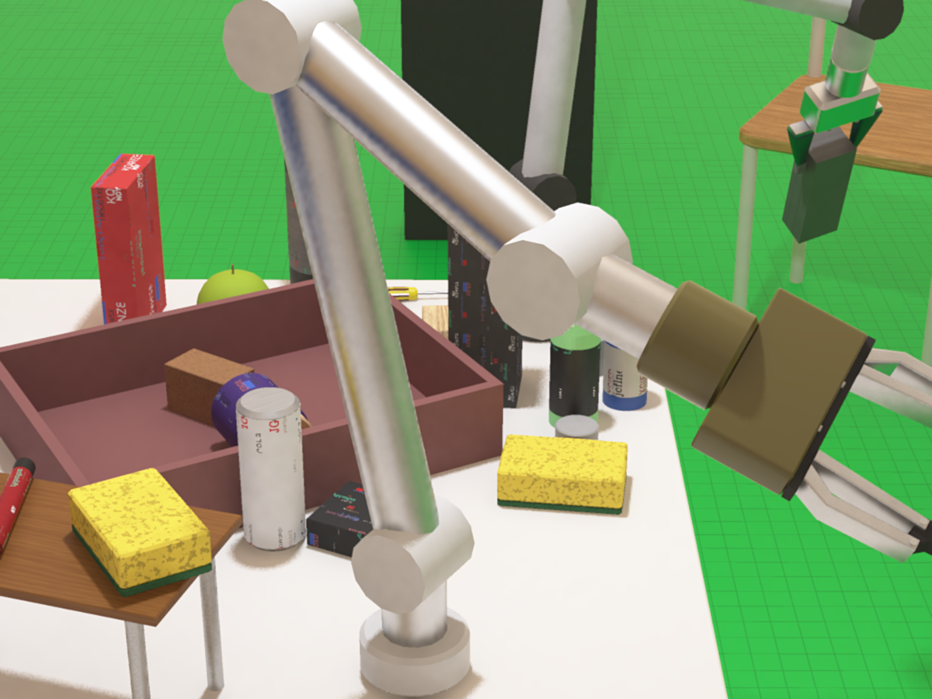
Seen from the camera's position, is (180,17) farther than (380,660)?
Yes

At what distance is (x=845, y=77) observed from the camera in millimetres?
1872

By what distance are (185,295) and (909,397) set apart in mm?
1093

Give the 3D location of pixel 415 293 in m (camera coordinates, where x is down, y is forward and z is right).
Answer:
(-0.061, 1.991, -0.056)

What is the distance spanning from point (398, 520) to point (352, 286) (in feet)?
0.592

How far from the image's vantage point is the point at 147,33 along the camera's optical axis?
5.602 meters

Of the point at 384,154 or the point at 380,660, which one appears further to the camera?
the point at 380,660

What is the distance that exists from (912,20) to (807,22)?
13.21 inches

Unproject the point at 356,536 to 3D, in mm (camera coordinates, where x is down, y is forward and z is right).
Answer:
(157, 1517, -92)

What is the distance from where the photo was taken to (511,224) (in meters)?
1.109

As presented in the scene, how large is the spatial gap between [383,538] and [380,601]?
0.056m

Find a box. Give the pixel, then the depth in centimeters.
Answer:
(198,382), 172.2 centimeters

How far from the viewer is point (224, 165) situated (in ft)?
14.909

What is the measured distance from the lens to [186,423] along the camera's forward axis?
173.7 cm

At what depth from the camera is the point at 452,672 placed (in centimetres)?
135.7

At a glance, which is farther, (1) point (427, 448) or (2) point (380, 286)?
(1) point (427, 448)

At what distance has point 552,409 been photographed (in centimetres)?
173.0

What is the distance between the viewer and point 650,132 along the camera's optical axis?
15.649 ft
